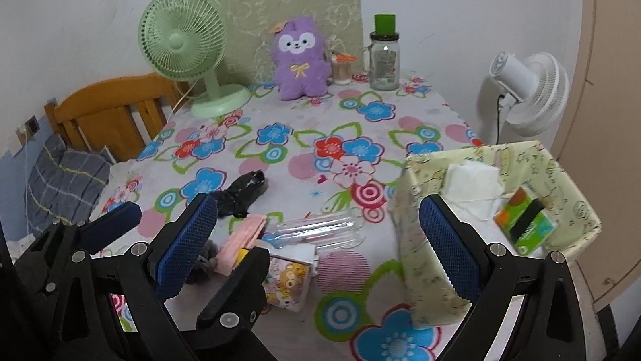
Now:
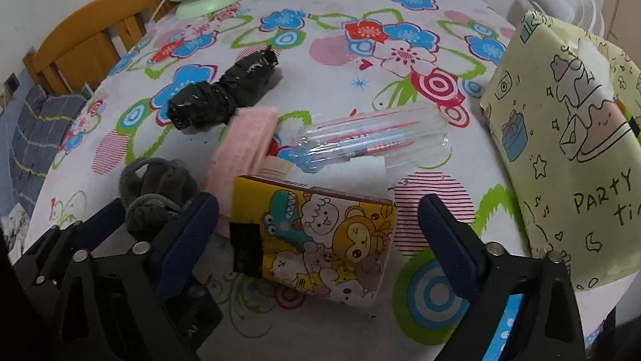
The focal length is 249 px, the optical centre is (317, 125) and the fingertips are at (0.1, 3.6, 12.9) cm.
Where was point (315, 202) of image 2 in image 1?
[274, 261]
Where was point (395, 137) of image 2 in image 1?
[326, 231]
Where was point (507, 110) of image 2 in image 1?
[398, 214]
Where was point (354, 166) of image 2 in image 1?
[299, 247]
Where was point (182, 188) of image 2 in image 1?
[208, 251]
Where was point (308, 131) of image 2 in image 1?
[279, 225]
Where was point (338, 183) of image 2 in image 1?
[288, 254]
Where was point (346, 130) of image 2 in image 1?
[300, 227]
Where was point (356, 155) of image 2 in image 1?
[302, 241]
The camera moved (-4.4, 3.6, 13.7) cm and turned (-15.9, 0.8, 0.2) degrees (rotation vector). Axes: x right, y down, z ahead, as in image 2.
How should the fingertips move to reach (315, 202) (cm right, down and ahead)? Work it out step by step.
Match in image 1: (274, 261)
Lens distortion: too large to triangulate
Estimated depth ≈ 10.0 cm
Right of the camera = (x - centre x) × depth / focal length = (315 - 317) × 10.0 / 249 = -0.1 cm
Down from the camera = (y - centre y) × depth / focal length = (202 - 125) × 10.0 / 249 = 3.1 cm
Offset = (right, down, depth) - fingertips = (-0.1, 3.1, 10.0) - (0.1, 3.6, 12.9) = (-0.2, -0.5, -2.9) cm
Would closing now pinch that exact spot? maybe
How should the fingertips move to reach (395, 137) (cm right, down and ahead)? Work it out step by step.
Match in image 1: (326, 231)
Lens distortion: small
With the camera's turn undone = (326, 231) rotated by (15.9, -0.8, -0.2) degrees = (322, 156)
Parallax in x = 322 - 395 = -73 px
Pixels from centre = 322 - 317 = 5 px
Depth = (focal length × move right - pixels from centre × move ahead) / parallax = (249 × (-4.4) - 5 × 13.7) / (-73) = (-1095.6 - 68.5) / (-73) = -1164.1 / (-73) = 15.9 cm
Right of the camera ≈ 5.2 cm
Down from the camera ≈ 0.8 cm
Offset = (right, down, depth) - fingertips = (5.2, 0.8, 15.9) - (0.1, 3.6, 12.9) = (5.1, -2.8, 3.0) cm
Would closing now pinch that exact spot? no
